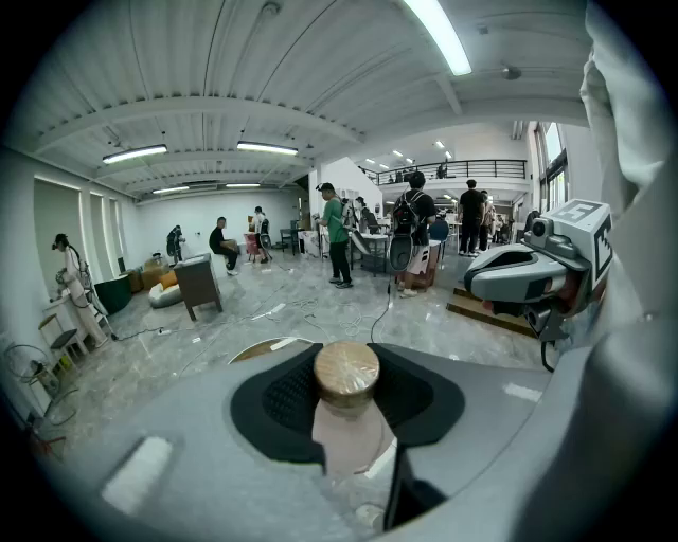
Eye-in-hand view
distance camera to the point at (255,271): 3.65 m
range the point at (431,311) to the point at (375,253): 1.56 m
greater camera distance (the point at (431,311), the point at (299,191)): The point at (299,191)
the point at (375,253) z distance from camera: 3.05 m
the point at (314,285) camera range: 2.80 m
camera depth of the point at (423,244): 1.87 m
range the point at (314,285) to the point at (255,271): 1.82 m
